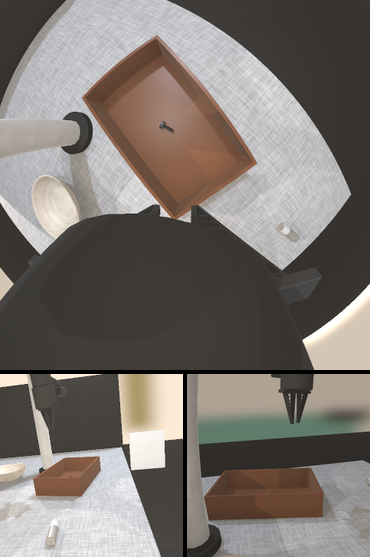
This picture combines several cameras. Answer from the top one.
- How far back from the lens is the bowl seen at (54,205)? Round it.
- Maybe 0.35 m.
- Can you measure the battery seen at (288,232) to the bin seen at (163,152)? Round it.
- Around 0.32 m.
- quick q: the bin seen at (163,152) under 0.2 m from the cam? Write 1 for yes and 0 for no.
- 0
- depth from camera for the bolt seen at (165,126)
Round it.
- Roughly 0.28 m.
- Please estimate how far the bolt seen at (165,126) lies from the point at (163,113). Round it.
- Estimated: 0.03 m.
